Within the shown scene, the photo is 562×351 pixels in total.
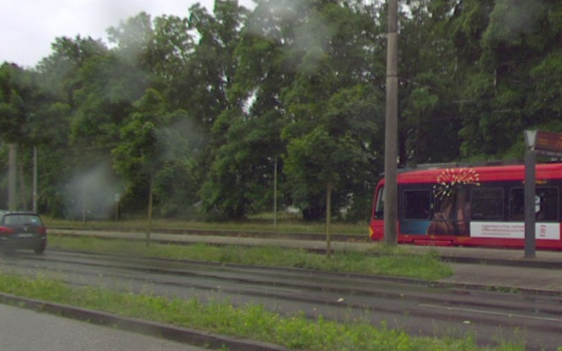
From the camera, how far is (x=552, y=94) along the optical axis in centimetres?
3117

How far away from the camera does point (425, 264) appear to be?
656 inches

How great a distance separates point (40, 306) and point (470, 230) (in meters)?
18.1

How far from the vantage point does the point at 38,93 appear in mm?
34433

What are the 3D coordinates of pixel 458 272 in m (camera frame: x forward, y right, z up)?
(16.58, 4.42, -2.37)

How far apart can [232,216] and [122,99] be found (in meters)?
15.7

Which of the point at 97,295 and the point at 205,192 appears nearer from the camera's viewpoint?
the point at 97,295

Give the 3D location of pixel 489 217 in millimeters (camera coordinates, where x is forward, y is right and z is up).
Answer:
(27276, 8603, -1704)

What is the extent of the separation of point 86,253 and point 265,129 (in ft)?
71.9

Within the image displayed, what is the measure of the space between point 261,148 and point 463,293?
35.3 meters

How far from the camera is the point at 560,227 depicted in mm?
22497

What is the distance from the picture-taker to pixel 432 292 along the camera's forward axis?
1568 centimetres

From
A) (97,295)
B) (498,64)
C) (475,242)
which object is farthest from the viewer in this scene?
(498,64)

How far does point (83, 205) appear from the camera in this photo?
2548 inches

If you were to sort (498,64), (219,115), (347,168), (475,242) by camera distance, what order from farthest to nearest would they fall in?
(219,115) → (498,64) → (475,242) → (347,168)

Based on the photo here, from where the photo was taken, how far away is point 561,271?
1623 cm

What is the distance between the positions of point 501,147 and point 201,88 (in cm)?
2803

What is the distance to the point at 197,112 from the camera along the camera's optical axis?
56.6 metres

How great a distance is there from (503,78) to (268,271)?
65.8 ft

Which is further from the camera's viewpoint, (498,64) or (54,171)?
(54,171)

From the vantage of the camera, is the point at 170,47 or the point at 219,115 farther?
the point at 170,47

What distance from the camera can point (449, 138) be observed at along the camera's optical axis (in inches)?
1794

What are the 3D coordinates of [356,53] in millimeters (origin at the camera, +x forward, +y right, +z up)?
(41979, 4638, 7256)
